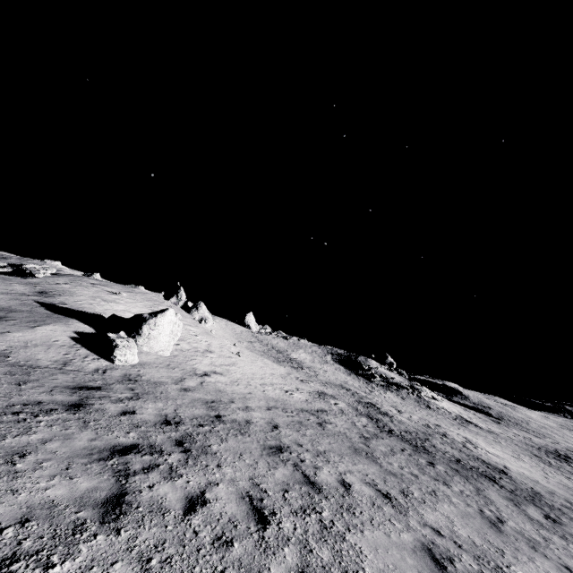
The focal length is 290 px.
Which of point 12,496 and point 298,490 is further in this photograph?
point 298,490

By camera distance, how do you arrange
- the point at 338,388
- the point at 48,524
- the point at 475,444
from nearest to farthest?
1. the point at 48,524
2. the point at 475,444
3. the point at 338,388

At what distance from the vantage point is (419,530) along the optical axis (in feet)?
19.1

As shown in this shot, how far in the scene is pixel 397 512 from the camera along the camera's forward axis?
6363 mm

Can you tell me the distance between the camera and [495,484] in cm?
1174

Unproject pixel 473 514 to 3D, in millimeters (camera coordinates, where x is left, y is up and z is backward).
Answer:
(-5037, -6148, -7730)

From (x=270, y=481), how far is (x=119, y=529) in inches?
127

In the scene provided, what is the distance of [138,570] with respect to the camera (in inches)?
116

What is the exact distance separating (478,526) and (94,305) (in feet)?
65.6

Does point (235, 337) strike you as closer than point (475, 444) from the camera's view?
No

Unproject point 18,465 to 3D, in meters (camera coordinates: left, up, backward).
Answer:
(3.76, -2.51, -4.02)

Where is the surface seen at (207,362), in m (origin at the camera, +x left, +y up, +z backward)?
(4.90, -4.68, -17.73)

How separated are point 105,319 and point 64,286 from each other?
590 cm

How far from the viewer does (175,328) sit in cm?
1577

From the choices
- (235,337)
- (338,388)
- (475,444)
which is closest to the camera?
(475,444)

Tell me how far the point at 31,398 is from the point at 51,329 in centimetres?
695

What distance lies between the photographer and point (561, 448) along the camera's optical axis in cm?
3528

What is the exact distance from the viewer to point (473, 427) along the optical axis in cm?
3234

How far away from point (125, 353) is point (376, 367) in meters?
46.5

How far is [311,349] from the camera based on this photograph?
53562 millimetres

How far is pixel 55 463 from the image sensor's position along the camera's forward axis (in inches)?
171

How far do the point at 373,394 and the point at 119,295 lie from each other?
2915cm

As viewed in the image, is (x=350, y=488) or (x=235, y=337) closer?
(x=350, y=488)
